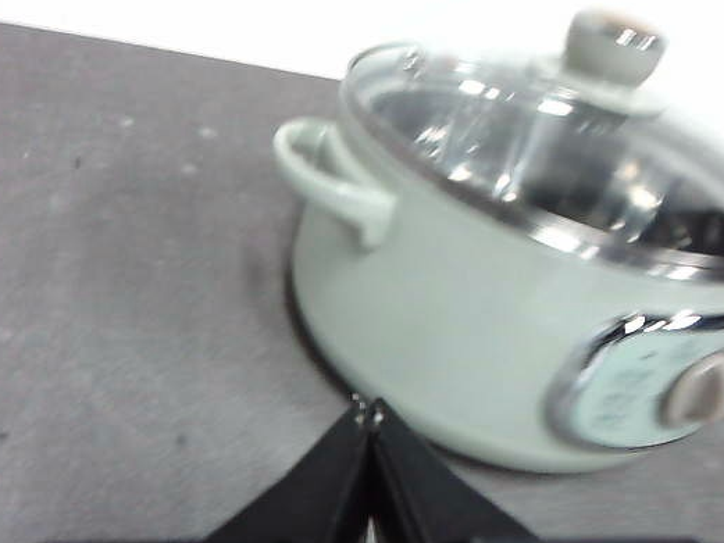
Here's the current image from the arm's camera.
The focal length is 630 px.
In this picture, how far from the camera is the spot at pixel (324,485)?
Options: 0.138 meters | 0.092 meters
0.092 meters

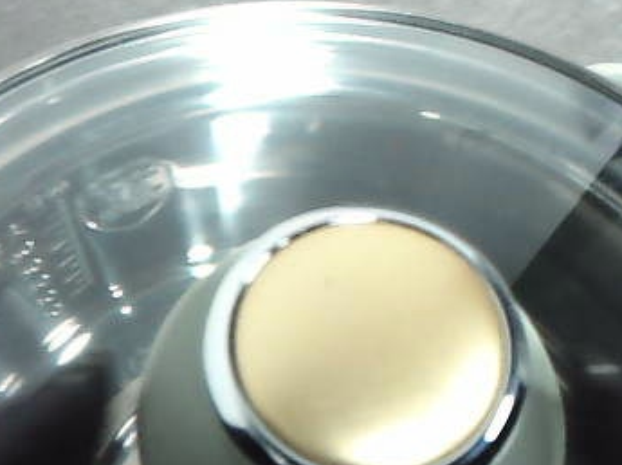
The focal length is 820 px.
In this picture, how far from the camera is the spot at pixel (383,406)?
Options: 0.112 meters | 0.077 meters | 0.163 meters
0.112 meters

